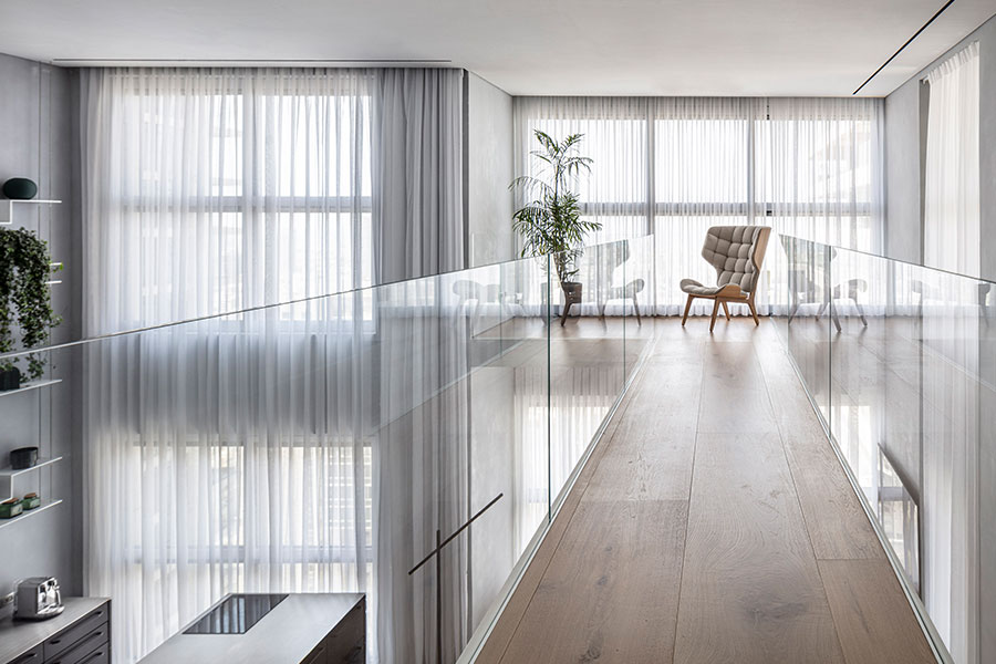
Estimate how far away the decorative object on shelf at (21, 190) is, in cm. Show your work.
Opposite edges: (0, 188), (37, 189)
True span ≈ 28.2 cm
Span in pixels = √((37 - 0)² + (189 - 188)²) = 37 px
Focal length ≈ 860 px
Distance = focal length · true span / span in pixels = 860 · 28.2 / 37 = 655.5 cm
